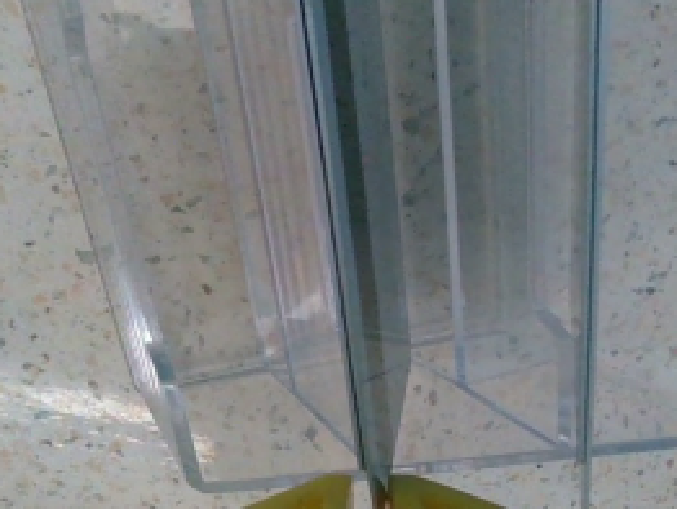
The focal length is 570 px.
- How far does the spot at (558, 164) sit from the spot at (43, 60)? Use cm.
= 11.7
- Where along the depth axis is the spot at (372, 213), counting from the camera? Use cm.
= 13.7
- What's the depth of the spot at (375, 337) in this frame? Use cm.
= 14.7
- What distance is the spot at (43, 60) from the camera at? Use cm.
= 12.0
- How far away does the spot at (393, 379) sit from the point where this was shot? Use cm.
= 15.2
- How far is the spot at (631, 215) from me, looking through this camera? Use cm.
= 14.8
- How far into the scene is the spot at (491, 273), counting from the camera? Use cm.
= 14.6
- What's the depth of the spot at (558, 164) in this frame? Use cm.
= 14.0
